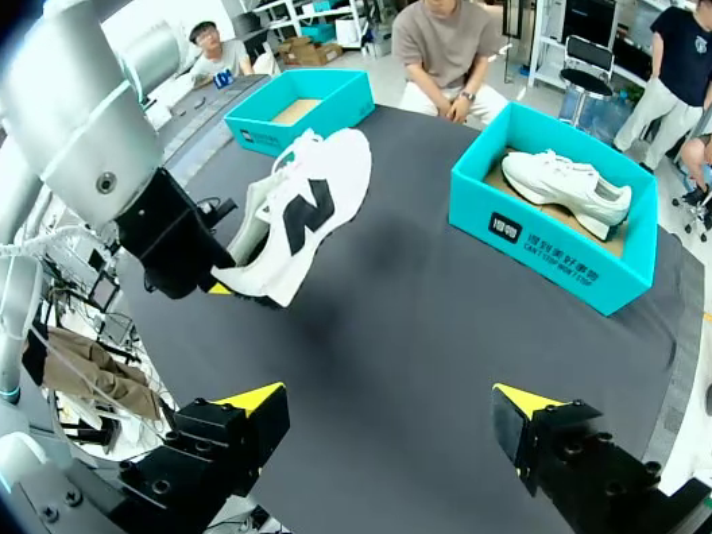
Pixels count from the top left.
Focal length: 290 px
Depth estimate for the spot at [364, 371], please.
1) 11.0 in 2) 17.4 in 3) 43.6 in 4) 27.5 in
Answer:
2
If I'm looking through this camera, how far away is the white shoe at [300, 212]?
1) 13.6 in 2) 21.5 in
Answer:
1
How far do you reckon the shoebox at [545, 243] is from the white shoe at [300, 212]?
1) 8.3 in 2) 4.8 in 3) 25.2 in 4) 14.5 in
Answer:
4
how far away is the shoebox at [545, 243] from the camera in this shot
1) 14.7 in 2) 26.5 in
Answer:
1
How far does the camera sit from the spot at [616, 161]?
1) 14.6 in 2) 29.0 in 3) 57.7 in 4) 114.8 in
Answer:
1
